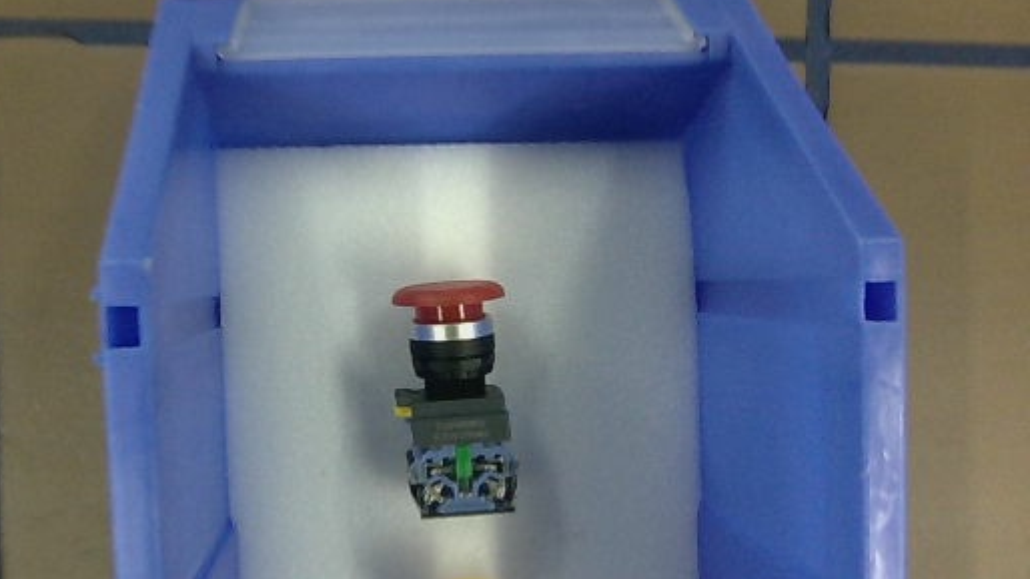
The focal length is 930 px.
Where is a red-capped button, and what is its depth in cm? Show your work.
Location: (453, 301)
Edge pixels: (393, 302), (485, 302)
Span in pixels = 485 - 393 = 92 px
True span: about 3.1 cm
Depth = focal length * true span / span in pixels = 930 * 3.1 / 92 = 31.3 cm
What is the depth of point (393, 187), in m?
0.338
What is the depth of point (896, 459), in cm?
24.0
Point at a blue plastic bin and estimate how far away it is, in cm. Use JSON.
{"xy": [796, 251], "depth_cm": 27.0}
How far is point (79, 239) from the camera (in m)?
0.364
